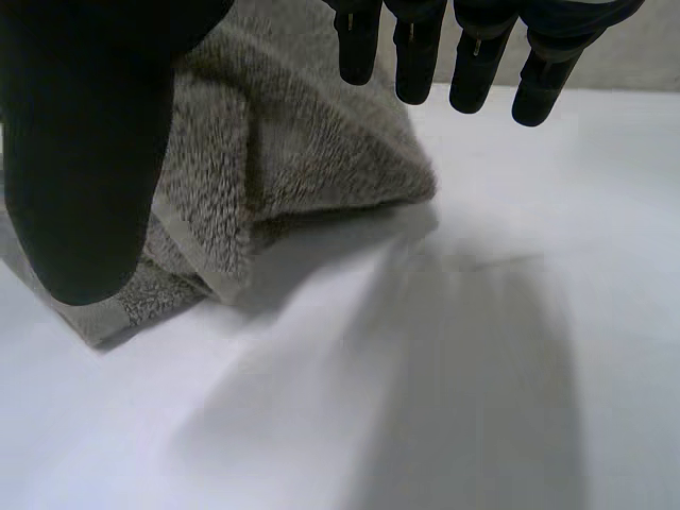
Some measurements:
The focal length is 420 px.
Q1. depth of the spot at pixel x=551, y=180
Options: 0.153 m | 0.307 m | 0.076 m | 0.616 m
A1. 0.307 m

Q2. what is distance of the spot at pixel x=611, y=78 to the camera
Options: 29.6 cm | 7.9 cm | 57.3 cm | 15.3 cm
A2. 57.3 cm

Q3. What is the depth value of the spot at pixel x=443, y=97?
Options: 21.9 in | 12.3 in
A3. 21.9 in

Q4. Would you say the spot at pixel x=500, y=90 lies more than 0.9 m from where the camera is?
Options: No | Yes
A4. No

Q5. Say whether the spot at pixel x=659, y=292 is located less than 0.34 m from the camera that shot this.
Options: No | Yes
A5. Yes

